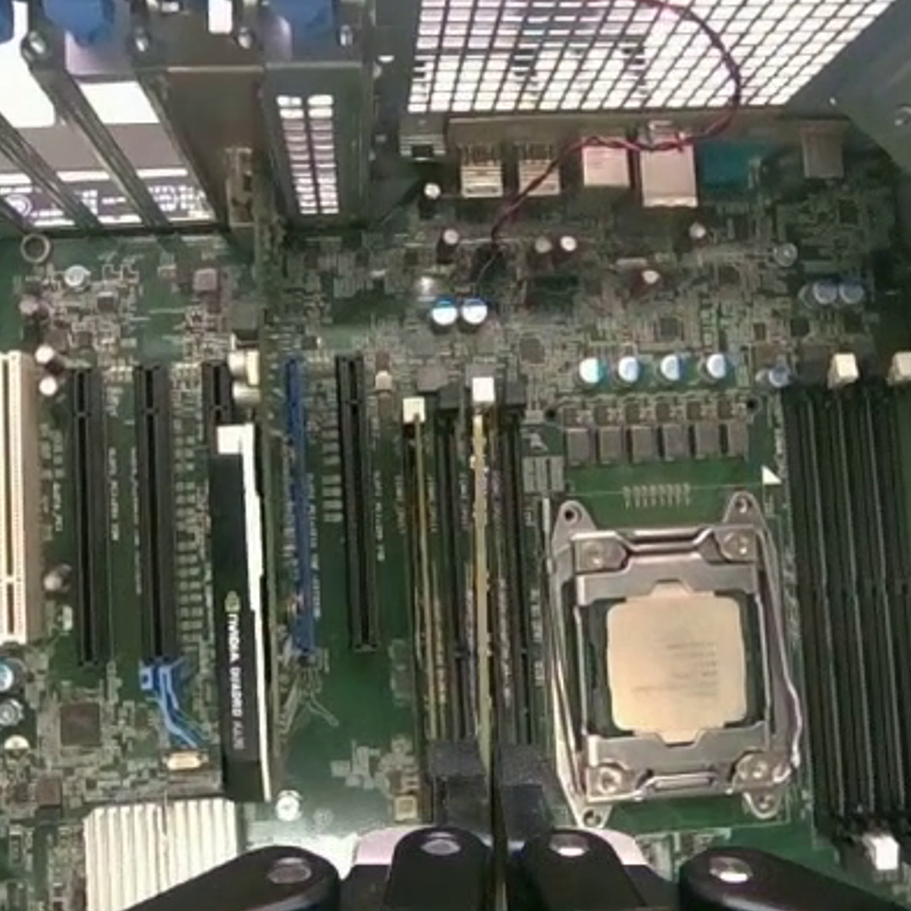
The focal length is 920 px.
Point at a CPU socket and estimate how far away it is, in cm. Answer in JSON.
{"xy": [671, 673], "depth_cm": 28.2}
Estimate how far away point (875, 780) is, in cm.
28.9
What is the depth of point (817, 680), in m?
0.29
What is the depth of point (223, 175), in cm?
24.1
